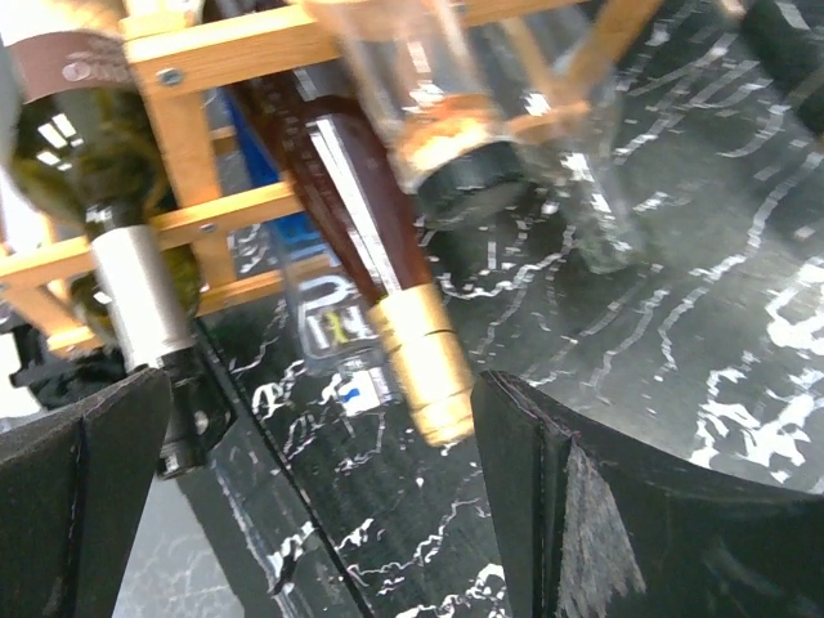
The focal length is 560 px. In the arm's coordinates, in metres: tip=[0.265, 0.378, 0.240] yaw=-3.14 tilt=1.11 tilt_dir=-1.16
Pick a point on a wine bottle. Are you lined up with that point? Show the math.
Wine bottle: at (303, 112)
Going straight down, the gripper lands at: (572, 372)
Error right in the image ≈ -0.059 m
Error up in the image ≈ 0.113 m
Image right, in the arm's axes = (cos(yaw), sin(yaw)) = (cos(-3.14), sin(-3.14)) = (-1.000, -0.002)
Image up, in the arm's axes = (-sin(yaw), cos(yaw)) = (0.002, -1.000)
Move = error right * image right + error up * image up = -0.059 * (-1.000, -0.002) + 0.113 * (0.002, -1.000) = (0.059, -0.113) m
Goal = tip + move = (0.265, 0.378) + (0.059, -0.113) = (0.324, 0.265) m
Length of the move = sqrt(0.059^2 + (-0.113)^2) = 0.127 m
Lined up (within 0.02 m)? 0.127 >= 0.02, so no
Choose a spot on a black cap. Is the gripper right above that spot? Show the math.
Black cap: at (480, 180)
Going straight down, the gripper lands at: (572, 372)
Error right in the image ≈ 0.044 m, ignoring height (the point only appears left of the landing spot because of the viewpoint)
Error up in the image ≈ 0.048 m
Image right, in the arm's axes = (cos(yaw), sin(yaw)) = (cos(-3.14), sin(-3.14)) = (-1.000, -0.002)
Image up, in the arm's axes = (-sin(yaw), cos(yaw)) = (0.002, -1.000)
Move = error right * image right + error up * image up = 0.044 * (-1.000, -0.002) + 0.048 * (0.002, -1.000) = (-0.044, -0.048) m
Goal = tip + move = (0.265, 0.378) + (-0.044, -0.048) = (0.221, 0.330) m
Length of the move = sqrt((-0.044)^2 + (-0.048)^2) = 0.065 m
Lined up (within 0.02 m)? 0.065 >= 0.02, so no
